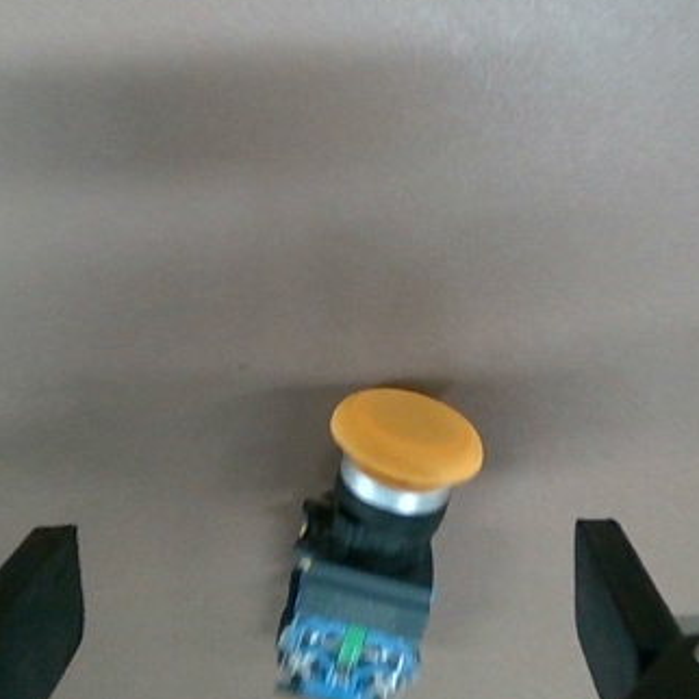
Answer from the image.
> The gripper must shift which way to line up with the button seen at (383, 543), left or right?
From what I can see, right.
